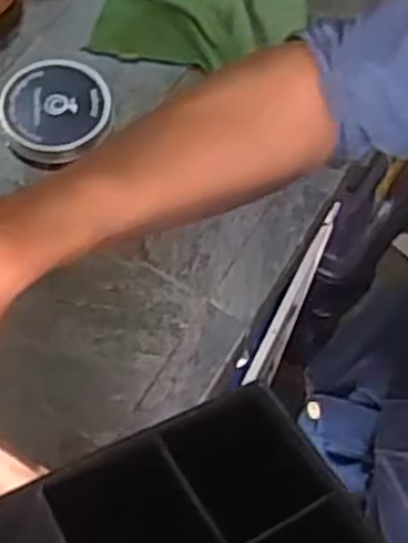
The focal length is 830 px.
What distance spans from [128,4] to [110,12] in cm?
2.2

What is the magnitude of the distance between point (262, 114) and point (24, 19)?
0.48 metres

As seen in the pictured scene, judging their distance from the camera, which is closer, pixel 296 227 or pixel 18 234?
pixel 18 234

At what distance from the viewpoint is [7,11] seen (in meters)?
0.81

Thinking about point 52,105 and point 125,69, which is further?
point 125,69

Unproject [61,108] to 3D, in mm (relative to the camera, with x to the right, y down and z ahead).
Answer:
(-112, -129, 639)

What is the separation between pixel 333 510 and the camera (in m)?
0.34

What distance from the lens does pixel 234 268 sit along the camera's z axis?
0.74 metres

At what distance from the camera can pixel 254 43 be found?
81.4 cm

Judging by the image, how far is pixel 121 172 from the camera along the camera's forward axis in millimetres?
389

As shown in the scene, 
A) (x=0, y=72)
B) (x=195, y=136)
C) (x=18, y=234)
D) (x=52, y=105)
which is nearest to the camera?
(x=18, y=234)

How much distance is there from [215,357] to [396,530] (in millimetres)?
253

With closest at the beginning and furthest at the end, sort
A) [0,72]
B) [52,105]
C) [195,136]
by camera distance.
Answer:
[195,136], [52,105], [0,72]

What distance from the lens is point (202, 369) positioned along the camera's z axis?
0.70 metres

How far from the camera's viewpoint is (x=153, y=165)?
15.62 inches

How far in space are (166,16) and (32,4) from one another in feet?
0.47

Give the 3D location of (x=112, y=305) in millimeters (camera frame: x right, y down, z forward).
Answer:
(-78, 28, 711)

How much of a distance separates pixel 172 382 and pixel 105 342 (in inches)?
2.52

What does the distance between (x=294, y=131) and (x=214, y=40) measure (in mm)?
402

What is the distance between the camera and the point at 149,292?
0.72m

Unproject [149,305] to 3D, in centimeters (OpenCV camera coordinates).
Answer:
(-4.7, 2.8, 71.6)

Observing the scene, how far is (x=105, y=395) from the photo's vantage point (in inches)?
26.98
